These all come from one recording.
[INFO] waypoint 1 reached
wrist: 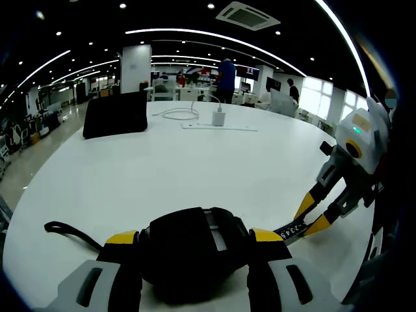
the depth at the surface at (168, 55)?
4.70m.
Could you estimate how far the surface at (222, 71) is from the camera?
2.51m.
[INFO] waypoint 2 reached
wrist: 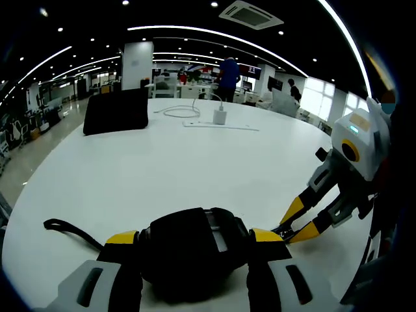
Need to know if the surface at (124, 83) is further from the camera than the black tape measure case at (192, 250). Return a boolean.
True
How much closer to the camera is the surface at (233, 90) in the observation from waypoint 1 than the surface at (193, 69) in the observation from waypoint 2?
2.44m.
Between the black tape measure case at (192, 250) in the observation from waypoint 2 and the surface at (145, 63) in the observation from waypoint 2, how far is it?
6.24m.
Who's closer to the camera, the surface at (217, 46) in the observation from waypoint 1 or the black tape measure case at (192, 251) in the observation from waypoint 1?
The black tape measure case at (192, 251) in the observation from waypoint 1.
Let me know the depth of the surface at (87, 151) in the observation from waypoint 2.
0.26m.
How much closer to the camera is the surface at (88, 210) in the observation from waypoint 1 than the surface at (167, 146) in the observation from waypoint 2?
0.17m.
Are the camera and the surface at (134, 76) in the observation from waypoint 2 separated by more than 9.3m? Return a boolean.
False
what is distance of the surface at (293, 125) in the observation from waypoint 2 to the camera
0.80m.
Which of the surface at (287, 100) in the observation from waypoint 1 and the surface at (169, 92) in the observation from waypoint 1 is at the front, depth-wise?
The surface at (287, 100) in the observation from waypoint 1.
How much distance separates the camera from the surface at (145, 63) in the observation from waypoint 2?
4.18m.
